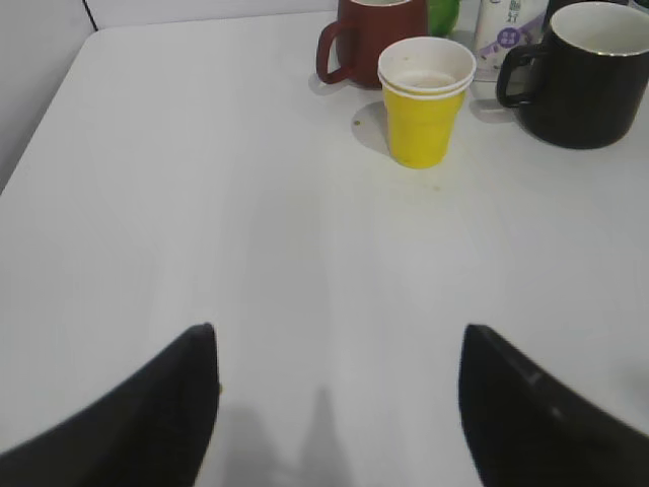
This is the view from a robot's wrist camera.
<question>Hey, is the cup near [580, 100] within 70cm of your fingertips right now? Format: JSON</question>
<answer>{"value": true}</answer>
